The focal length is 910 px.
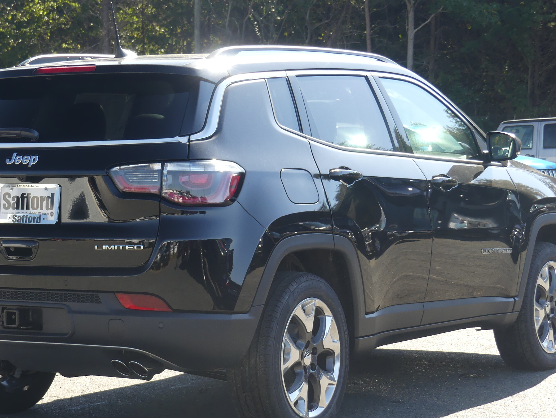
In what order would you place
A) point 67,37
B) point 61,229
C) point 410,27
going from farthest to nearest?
1. point 67,37
2. point 410,27
3. point 61,229

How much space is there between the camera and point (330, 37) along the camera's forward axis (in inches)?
1540

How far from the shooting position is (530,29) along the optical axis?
113ft

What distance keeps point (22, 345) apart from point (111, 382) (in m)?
1.97

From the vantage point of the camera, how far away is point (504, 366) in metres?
6.45

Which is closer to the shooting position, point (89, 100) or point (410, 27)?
point (89, 100)

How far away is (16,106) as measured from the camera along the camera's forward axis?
4244 mm

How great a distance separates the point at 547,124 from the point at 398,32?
62.7ft

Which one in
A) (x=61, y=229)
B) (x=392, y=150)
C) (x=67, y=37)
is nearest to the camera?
(x=61, y=229)

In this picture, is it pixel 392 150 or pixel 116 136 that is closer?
pixel 116 136

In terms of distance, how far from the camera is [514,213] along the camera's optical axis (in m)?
5.87

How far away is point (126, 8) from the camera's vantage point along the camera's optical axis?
43411mm

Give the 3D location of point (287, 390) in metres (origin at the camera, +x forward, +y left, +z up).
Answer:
(4.27, -0.04, -0.85)

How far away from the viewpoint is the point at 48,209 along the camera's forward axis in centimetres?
388

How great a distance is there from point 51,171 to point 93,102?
0.39 meters

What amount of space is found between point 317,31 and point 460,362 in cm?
3471

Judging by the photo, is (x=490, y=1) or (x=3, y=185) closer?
(x=3, y=185)

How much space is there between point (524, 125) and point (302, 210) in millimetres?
17938

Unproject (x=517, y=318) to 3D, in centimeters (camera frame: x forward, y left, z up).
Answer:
(602, -157, -71)

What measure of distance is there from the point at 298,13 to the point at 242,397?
36476mm

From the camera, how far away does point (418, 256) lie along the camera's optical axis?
5026 millimetres

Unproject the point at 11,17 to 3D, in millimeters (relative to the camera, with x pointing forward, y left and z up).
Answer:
(40250, 11854, 8484)

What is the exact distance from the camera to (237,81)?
4.19 m
